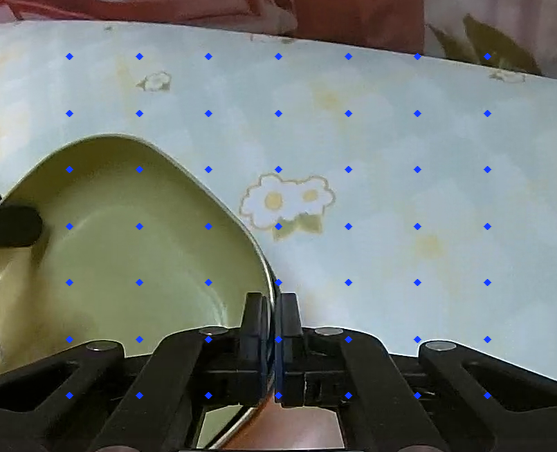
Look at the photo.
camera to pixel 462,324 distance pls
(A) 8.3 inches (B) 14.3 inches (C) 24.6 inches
(A)
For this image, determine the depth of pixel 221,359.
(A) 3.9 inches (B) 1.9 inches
(A)
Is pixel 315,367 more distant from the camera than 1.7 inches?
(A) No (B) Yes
(B)
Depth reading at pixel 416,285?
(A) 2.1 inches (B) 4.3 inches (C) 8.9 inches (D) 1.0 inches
(C)
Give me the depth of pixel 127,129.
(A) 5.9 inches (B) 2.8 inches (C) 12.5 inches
(C)
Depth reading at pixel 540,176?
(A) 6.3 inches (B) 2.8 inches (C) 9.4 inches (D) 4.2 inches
(C)
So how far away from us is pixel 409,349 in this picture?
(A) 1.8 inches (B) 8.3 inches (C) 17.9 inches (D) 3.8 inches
(B)
